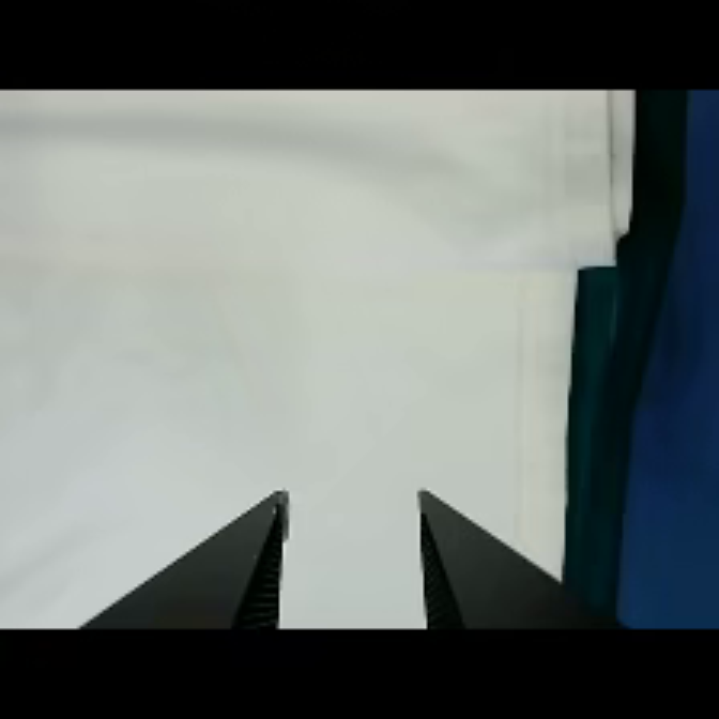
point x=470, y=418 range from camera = 272 mm
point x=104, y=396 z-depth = 299 mm
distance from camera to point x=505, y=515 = 281 mm
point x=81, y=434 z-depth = 307 mm
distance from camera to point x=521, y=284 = 254 mm
